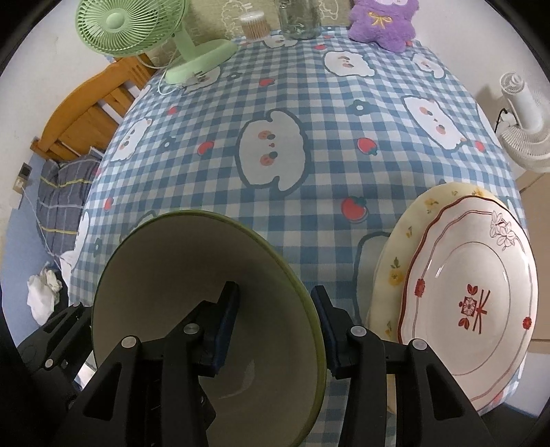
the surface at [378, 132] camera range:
8 in
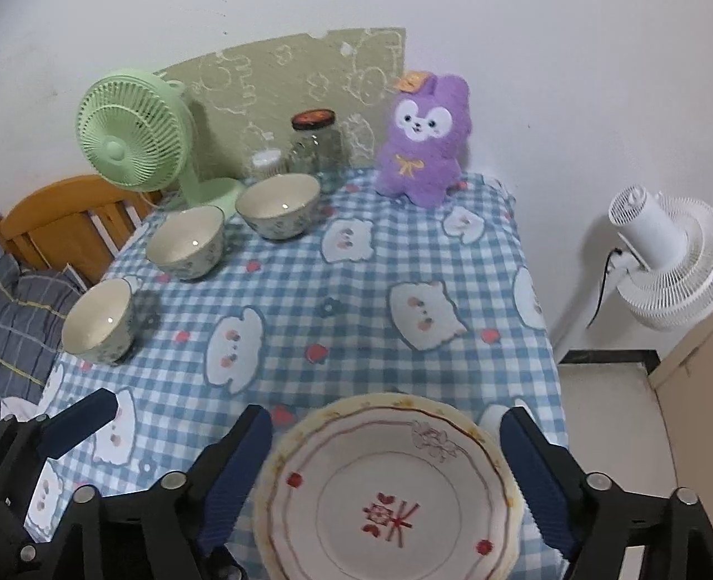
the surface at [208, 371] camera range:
14 in
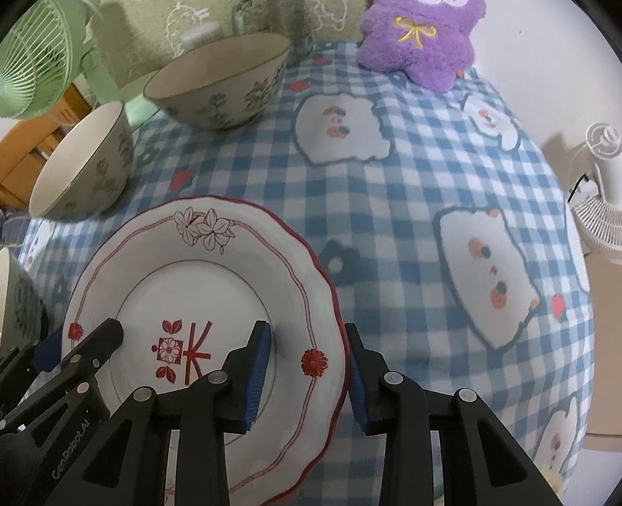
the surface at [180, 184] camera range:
7 in
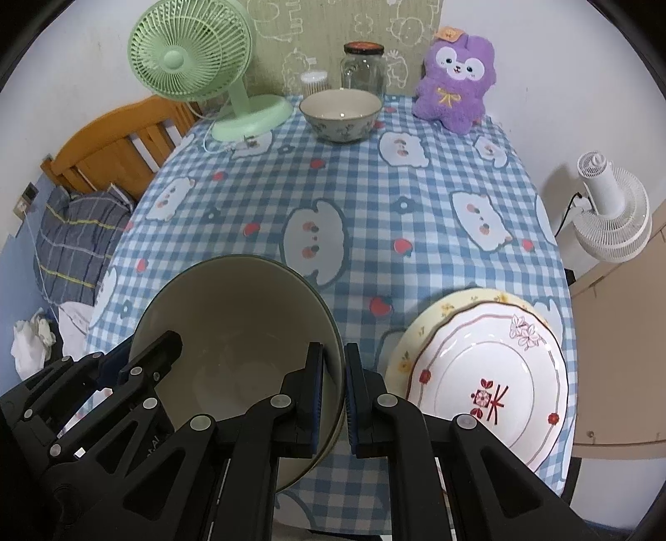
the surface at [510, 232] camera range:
11 in
